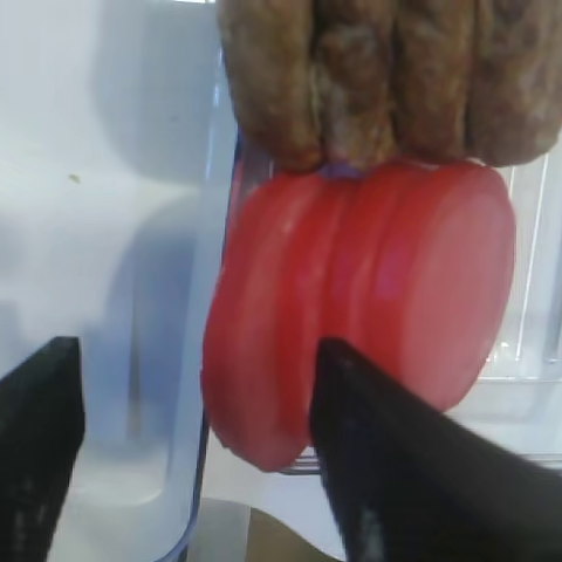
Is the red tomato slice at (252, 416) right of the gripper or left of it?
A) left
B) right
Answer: B
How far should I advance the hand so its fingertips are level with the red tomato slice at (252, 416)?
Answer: 9 mm.
